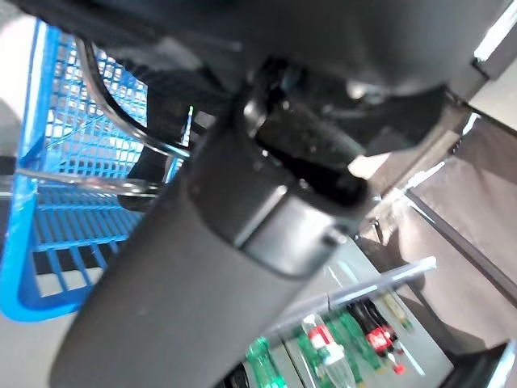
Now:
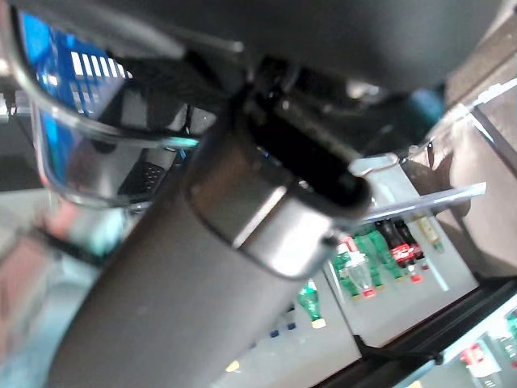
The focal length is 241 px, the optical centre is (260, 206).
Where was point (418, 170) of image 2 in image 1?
[371, 247]
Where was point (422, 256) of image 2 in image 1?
[395, 338]
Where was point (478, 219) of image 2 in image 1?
[435, 292]
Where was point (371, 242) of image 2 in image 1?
[343, 328]
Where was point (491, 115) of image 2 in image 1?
[423, 197]
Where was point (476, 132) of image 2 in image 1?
[413, 211]
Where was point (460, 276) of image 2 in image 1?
[433, 358]
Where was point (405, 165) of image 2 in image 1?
[359, 242]
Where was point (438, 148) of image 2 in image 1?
[384, 225]
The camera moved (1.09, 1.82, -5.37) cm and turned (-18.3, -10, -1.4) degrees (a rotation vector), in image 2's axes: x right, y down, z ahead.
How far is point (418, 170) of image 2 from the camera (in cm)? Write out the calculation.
Same point in image 1: (371, 247)
Lens distortion: small
With the camera's turn undone = (371, 247) rotated by (18.3, 10, 1.4) degrees = (426, 173)
Shift in x = 426 − 418 = 8 px, too small to triangulate
Depth by eye ≈ 135.2 cm
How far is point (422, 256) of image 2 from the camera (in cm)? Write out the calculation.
Same point in image 1: (395, 338)
Lens distortion: small
With the camera's turn undone = (395, 338) rotated by (18.3, 10, 1.4) degrees = (433, 263)
Shift in x = 433 − 422 = 11 px
Pixels from centre = 433 − 260 = 173 px
Depth = (focal length × move right − pixels from centre × move ahead) ÷ shift = (241 × 1.09 − 173 × (-5.37)) ÷ 11 = (262.69 − (-929.01)) ÷ 11 = 1191.7 ÷ 11 = 108.3 cm
